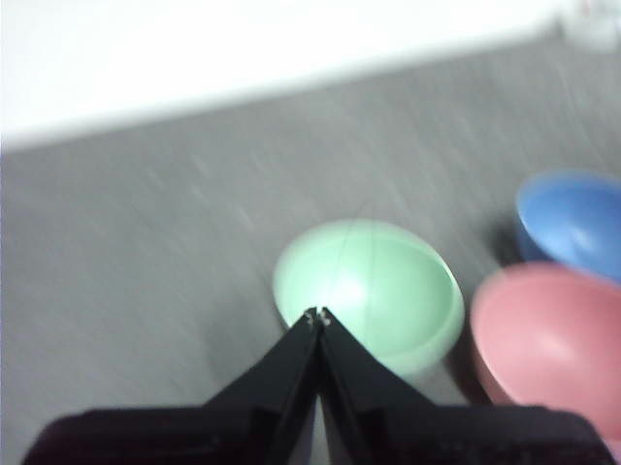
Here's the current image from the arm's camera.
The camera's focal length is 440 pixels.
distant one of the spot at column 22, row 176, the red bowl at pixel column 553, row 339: spot at column 22, row 176
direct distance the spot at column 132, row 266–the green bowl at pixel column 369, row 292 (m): 0.250
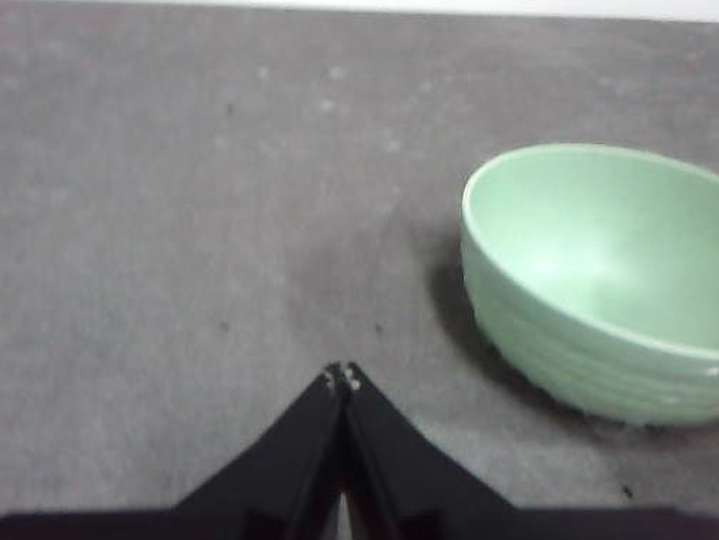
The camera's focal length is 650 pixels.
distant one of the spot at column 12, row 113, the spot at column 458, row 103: spot at column 458, row 103
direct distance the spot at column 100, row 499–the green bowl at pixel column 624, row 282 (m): 0.262
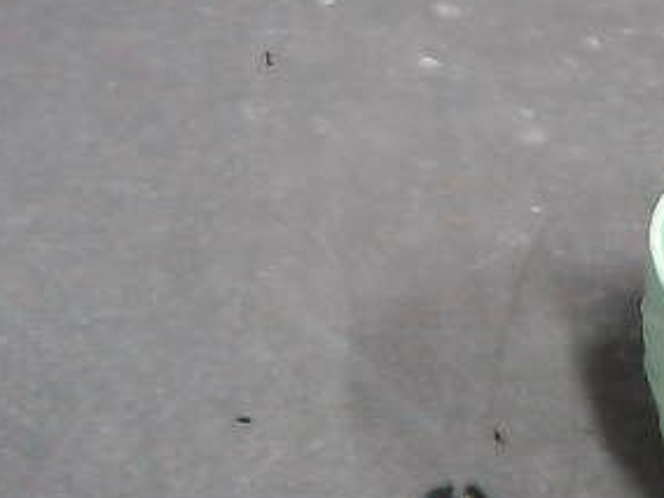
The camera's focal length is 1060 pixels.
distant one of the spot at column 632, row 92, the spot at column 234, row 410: spot at column 632, row 92
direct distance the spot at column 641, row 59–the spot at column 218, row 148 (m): 0.247
